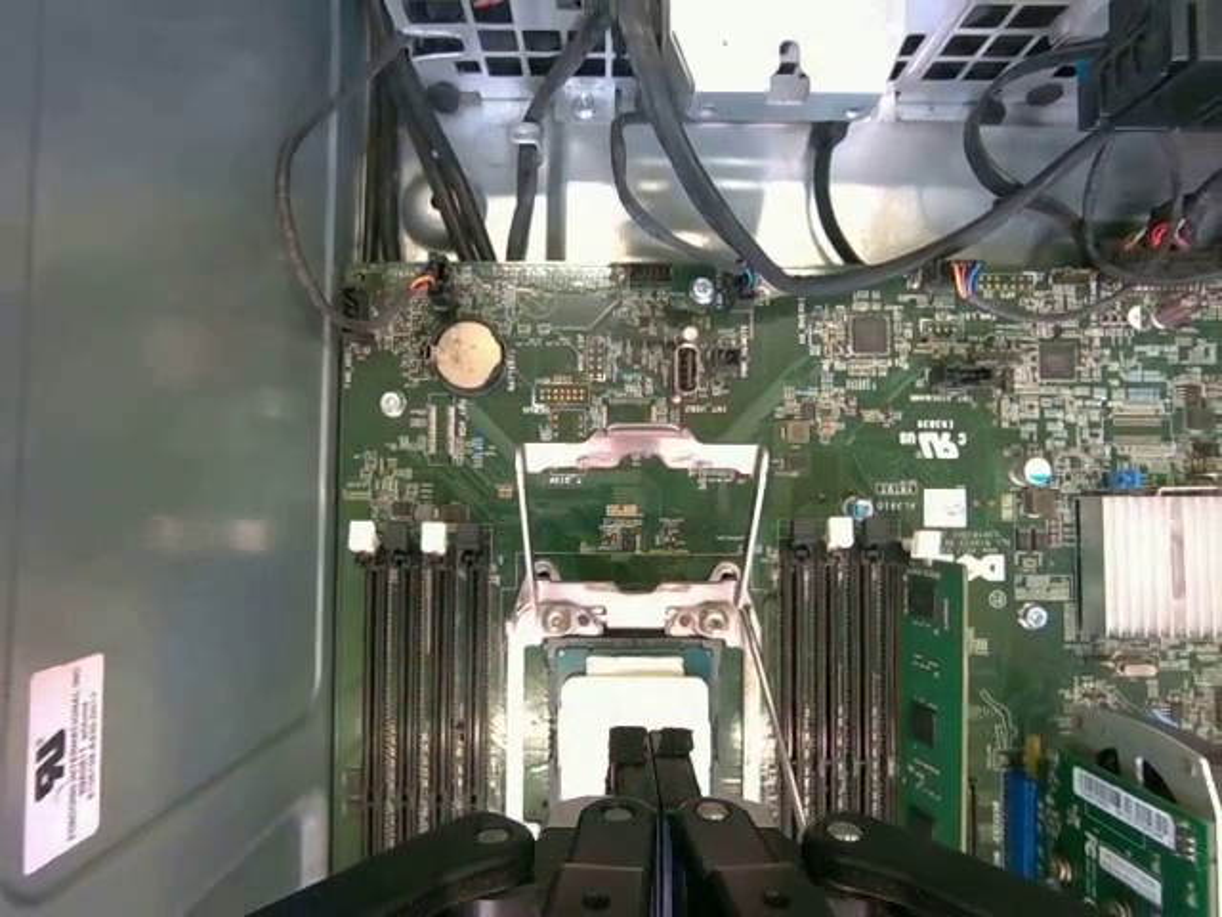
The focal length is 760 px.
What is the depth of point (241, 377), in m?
0.18
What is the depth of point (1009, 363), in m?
0.23
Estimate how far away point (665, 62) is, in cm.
16.1
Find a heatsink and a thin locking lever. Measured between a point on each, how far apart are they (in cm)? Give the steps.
Heatsink: at (1154, 560), depth: about 21.7 cm
Thin locking lever: at (774, 713), depth: about 22.3 cm
Gap in the image plane: about 11.8 cm
Depth gap = 22.3 - 21.7 = 0.6 cm
Distance = sqrt(gap in the image plane^2 + depth gap^2) = sqrt(11.8^2 + 0.6^2) = 11.8 cm
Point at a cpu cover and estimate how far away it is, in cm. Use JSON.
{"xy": [642, 453], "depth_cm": 22.6}
